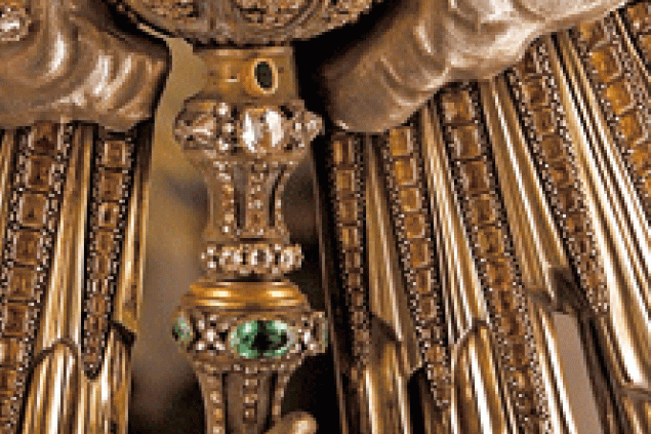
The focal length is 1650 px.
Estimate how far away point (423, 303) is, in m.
0.369
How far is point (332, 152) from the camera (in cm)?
37.4
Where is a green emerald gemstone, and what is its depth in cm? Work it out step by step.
Pixel: (260, 339)
Edge pixels: (230, 340), (290, 338)
Size in pixels = sqrt((290 - 230)**2 + (340 - 338)**2) = 60 px
Real size ~ 1.2 cm
Depth = focal length * real size / size in pixels = 1650 * 1.2 / 60 = 33.0 cm
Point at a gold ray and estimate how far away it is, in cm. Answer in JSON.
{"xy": [463, 304], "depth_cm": 36.7}
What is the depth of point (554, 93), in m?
0.364
